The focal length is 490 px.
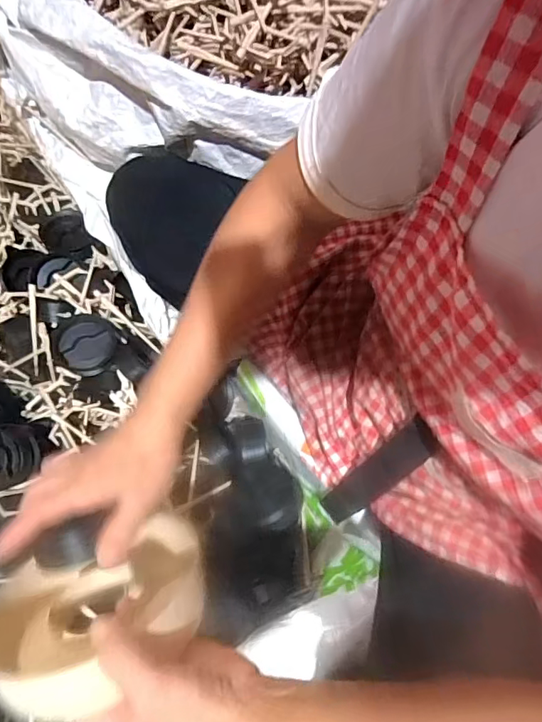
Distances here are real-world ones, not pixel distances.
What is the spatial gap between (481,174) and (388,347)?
208 millimetres

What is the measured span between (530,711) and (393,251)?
264 millimetres

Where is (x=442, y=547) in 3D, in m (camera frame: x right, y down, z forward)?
(0.137, 0.149, 0.391)

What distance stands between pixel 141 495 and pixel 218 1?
1.598ft

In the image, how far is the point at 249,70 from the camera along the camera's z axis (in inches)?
20.43

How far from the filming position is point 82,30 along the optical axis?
1.540 feet

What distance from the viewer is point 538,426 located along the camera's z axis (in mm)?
238

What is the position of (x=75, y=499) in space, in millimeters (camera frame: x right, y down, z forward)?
(-140, 99, 349)

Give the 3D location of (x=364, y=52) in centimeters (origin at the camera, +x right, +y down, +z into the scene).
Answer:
(5.0, -16.4, 26.0)

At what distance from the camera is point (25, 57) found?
53.5 cm

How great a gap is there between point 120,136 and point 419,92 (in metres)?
0.419

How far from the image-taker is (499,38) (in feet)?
0.593

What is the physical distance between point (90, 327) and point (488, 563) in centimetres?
49.8

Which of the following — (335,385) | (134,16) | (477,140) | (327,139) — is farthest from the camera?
(134,16)

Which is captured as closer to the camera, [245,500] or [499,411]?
[499,411]

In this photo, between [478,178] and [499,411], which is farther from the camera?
[499,411]

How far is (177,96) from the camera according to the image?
460 millimetres

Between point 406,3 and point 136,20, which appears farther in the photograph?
point 136,20

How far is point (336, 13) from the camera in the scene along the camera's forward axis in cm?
49.4

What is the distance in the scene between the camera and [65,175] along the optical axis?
0.610 meters

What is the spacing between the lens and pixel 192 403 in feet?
1.213

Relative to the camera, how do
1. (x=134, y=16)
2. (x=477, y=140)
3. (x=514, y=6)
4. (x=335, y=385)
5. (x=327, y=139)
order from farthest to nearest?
(x=134, y=16) > (x=335, y=385) > (x=327, y=139) > (x=477, y=140) > (x=514, y=6)

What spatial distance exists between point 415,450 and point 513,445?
134 millimetres
